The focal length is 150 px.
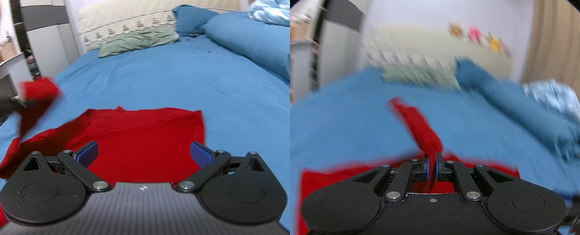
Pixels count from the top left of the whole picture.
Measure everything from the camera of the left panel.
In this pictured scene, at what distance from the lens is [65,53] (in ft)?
4.434

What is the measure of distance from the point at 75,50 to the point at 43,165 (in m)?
1.864

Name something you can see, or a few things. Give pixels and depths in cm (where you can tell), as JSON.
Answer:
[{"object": "blue bed sheet", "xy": [180, 75], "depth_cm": 48.5}, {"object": "red knitted sweater", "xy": [141, 136], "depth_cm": 28.3}, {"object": "rolled blue duvet", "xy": [249, 35], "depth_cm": 42.7}, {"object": "lifted sleeve", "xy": [38, 97]}, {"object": "blue pillow", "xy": [188, 17], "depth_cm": 100.2}, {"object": "wardrobe", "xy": [42, 35], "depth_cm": 95.4}]

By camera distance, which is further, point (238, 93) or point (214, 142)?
point (238, 93)

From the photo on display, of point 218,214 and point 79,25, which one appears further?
point 79,25

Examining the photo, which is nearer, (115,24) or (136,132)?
(136,132)

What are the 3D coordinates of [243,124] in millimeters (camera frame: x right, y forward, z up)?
(198, 246, -16)

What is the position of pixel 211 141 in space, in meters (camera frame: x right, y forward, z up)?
(0.116, 0.236, -0.044)

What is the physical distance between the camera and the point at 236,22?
0.529m

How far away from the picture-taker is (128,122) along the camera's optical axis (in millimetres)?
329

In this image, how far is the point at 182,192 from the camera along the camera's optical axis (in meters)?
0.056

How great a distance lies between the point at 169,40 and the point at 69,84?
0.721 metres

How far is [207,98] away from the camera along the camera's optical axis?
34.1 centimetres

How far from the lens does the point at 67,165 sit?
0.235 ft

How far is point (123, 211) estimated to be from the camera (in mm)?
45

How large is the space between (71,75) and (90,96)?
43.4cm

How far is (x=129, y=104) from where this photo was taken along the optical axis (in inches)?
15.54

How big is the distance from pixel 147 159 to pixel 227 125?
6.58 inches
